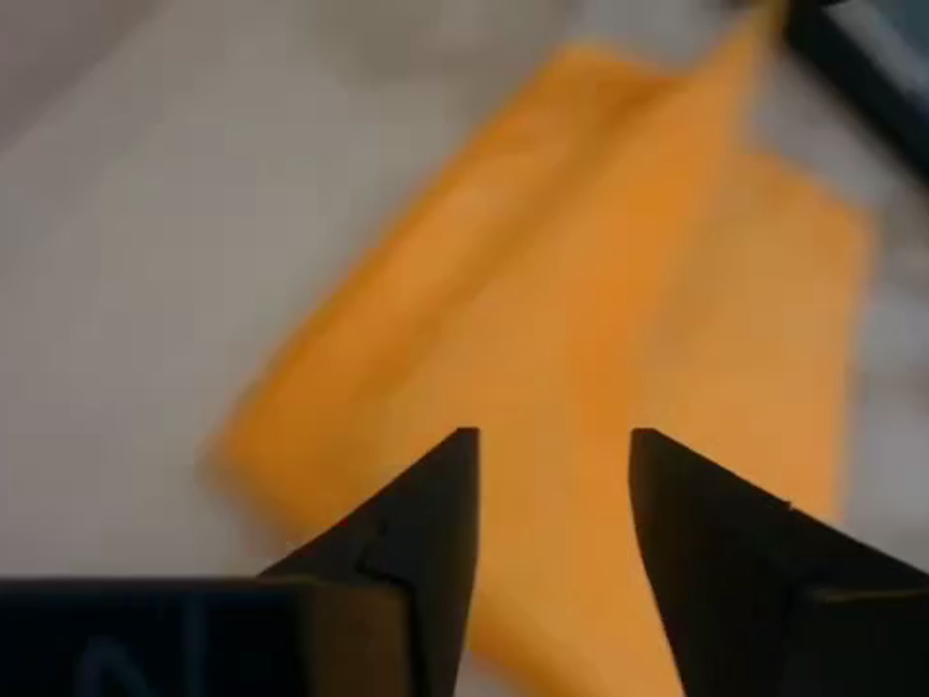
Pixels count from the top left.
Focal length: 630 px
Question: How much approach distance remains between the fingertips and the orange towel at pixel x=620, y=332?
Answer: About 12.7 cm.

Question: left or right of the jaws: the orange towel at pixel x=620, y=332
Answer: Confirmed: right.

